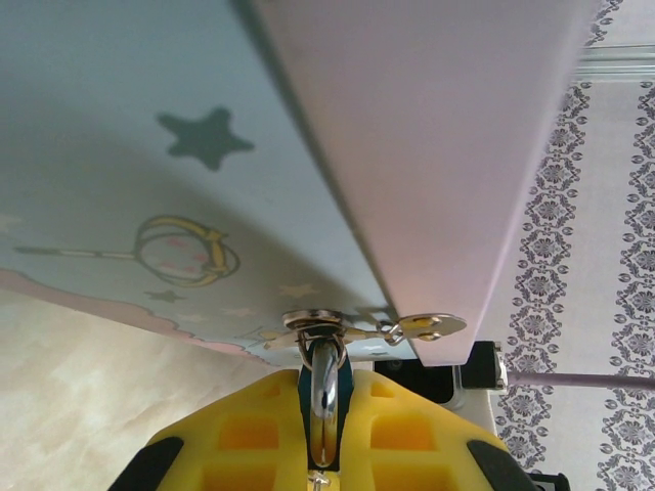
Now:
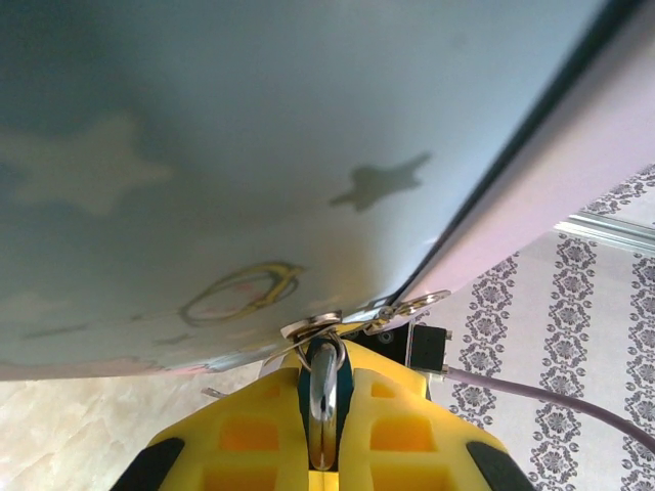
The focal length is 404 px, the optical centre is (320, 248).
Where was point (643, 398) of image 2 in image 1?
out of view
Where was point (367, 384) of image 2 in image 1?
moved
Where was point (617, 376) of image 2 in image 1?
out of view
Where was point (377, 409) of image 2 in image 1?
moved
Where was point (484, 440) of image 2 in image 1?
on the gripper
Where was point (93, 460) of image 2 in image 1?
hidden
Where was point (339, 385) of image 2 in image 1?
on the gripper
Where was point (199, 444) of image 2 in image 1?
on the gripper
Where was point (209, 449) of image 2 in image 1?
on the gripper
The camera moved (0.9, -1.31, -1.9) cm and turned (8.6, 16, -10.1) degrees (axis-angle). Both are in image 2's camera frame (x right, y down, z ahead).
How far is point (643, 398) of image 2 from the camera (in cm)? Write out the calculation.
Match in image 1: out of view, so can't triangulate
Depth by eye ≈ 65.3 cm
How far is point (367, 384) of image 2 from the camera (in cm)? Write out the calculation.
Match in image 1: it moved, so can't triangulate
Depth by eye ≈ 8.4 cm
